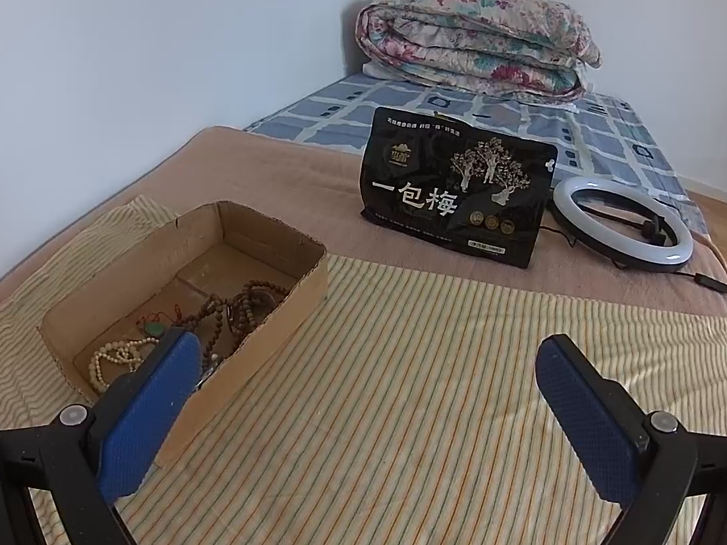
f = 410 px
Which of the two, the black snack bag or the yellow striped cloth located at (395, 464), is further from the camera?
the black snack bag
What would the black snack bag measure tip to tip?
approximately 0.232 metres
I'm wondering whether the black snack bag is less wide than 0.08 metres. True or false?
false
Now find how far the black snack bag located at (447, 182) is from the yellow striped cloth located at (395, 464).
approximately 0.328 metres
